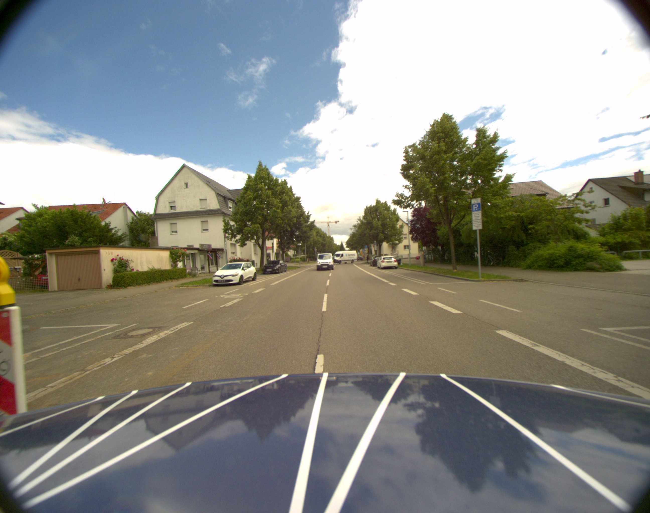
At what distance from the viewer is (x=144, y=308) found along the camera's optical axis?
8538 mm

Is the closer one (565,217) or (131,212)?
(565,217)

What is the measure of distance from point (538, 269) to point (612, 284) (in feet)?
16.7

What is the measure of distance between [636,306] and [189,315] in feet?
41.5

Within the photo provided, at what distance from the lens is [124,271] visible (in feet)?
47.1

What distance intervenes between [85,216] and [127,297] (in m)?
15.7

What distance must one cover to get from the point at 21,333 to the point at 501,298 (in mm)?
13746

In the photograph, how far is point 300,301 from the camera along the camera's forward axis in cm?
874

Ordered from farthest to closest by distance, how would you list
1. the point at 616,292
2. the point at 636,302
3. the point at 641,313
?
the point at 616,292
the point at 636,302
the point at 641,313

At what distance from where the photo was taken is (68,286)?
13.5 meters

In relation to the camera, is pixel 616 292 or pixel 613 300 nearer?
pixel 613 300

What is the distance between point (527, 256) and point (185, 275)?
25.1m

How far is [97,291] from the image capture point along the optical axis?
13.2m

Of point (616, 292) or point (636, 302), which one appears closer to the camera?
point (636, 302)

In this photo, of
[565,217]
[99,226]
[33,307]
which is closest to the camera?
[33,307]

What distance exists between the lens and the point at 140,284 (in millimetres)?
14168

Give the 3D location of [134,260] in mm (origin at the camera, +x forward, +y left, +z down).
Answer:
(15540, 13053, 104)

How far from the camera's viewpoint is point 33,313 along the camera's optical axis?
8.29 m

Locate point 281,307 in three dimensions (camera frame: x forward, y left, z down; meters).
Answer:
(7.81, 1.53, 1.66)

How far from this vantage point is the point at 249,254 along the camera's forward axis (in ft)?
110

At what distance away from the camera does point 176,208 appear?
96.9 feet

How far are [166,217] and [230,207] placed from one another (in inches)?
309

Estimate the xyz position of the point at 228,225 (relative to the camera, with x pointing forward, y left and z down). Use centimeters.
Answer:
(2555, 1098, -378)
